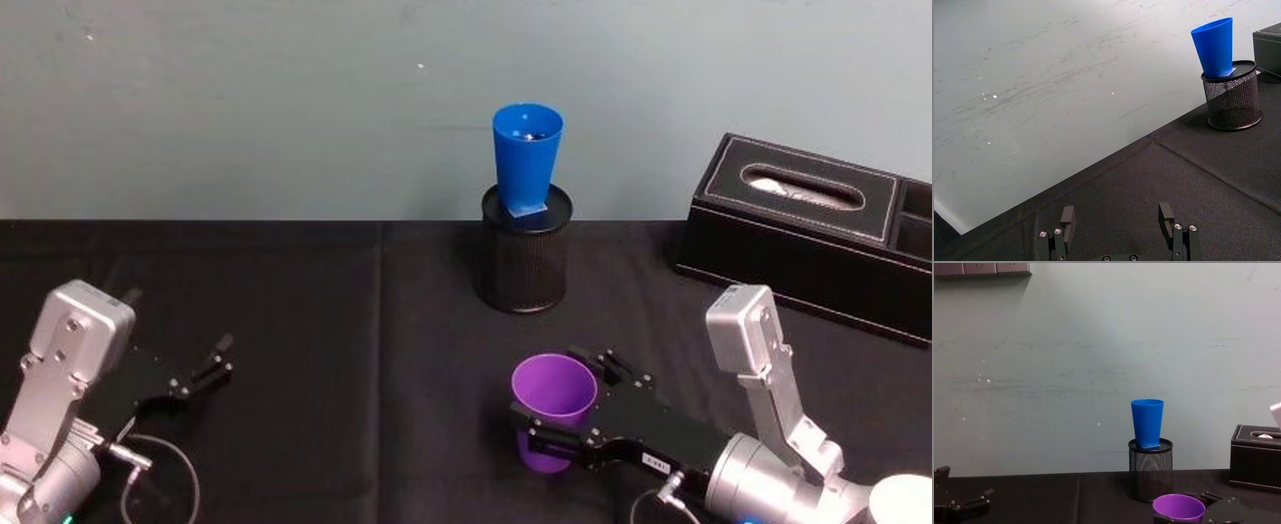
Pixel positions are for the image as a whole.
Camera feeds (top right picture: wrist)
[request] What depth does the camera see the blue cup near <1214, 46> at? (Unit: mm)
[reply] 336 millimetres
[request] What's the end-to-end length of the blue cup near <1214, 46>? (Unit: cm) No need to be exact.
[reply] 10 centimetres
